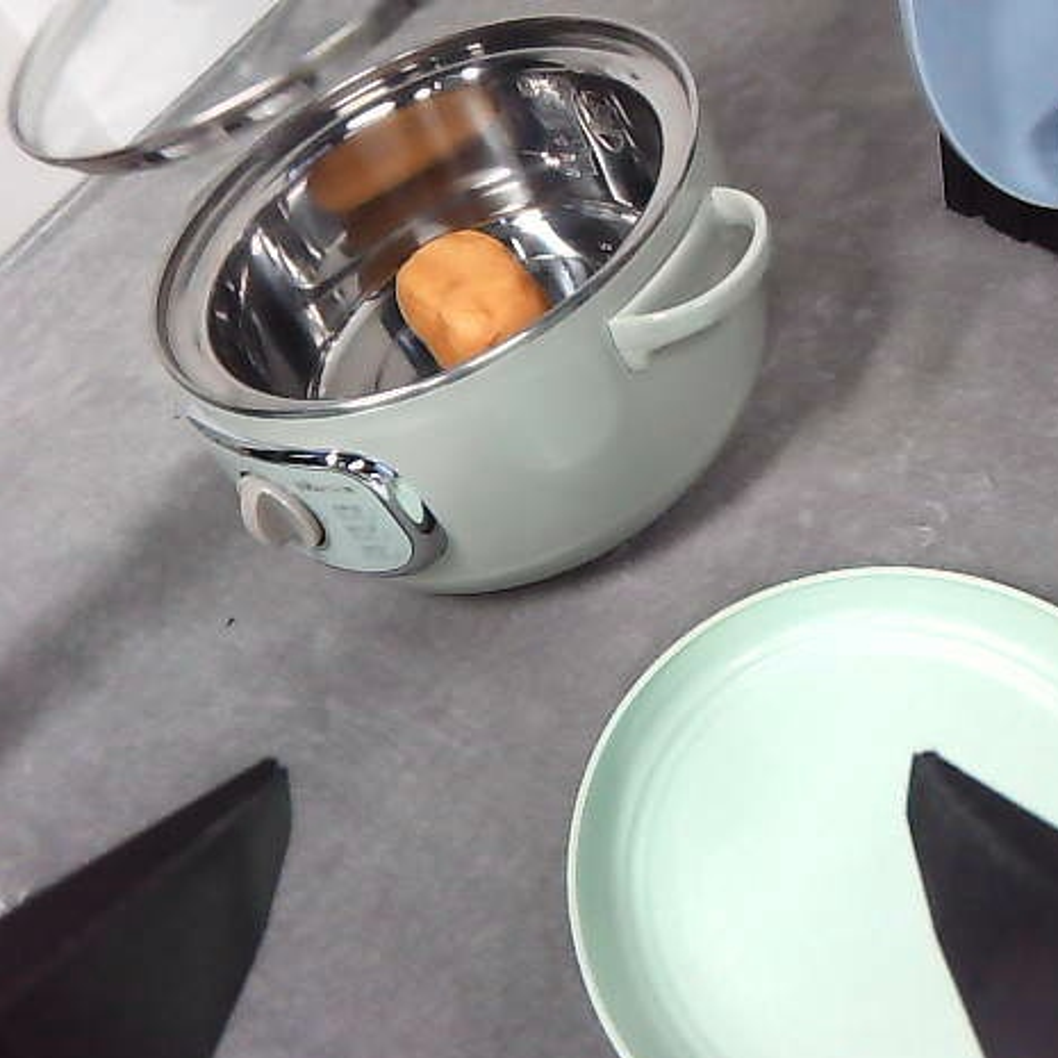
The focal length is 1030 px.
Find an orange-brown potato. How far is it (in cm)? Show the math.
Position in the image: (474, 292)
Edge pixels: (415, 332), (515, 257)
Size in pixels = √((515 − 415)² + (332 − 257)²) = 125 px
Actual size ≈ 5.5 cm
Distance = focal length × actual size ÷ size in pixels = 1030 × 5.5 ÷ 125 = 45.3 cm
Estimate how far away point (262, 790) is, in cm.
11.5
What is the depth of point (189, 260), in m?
0.454
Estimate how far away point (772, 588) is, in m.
0.384
